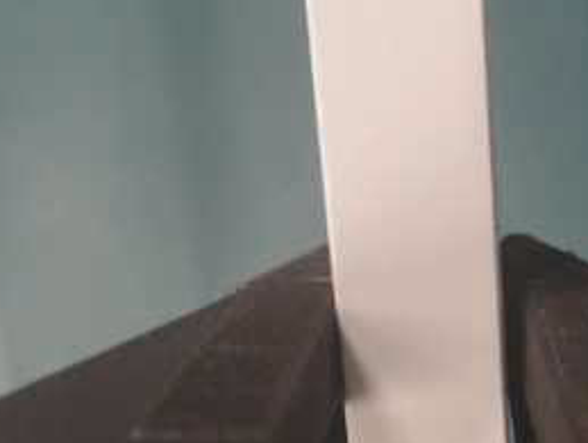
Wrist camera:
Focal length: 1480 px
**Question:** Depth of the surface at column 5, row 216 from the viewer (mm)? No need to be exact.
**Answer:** 523 millimeters

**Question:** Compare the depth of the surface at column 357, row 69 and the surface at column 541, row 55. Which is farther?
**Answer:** the surface at column 541, row 55

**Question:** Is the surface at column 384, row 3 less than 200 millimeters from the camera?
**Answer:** yes

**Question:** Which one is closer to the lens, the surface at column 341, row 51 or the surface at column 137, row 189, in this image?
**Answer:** the surface at column 341, row 51

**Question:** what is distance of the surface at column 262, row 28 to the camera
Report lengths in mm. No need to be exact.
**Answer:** 485 millimeters

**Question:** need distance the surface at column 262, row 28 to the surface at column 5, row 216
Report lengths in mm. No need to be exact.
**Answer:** 115 millimeters

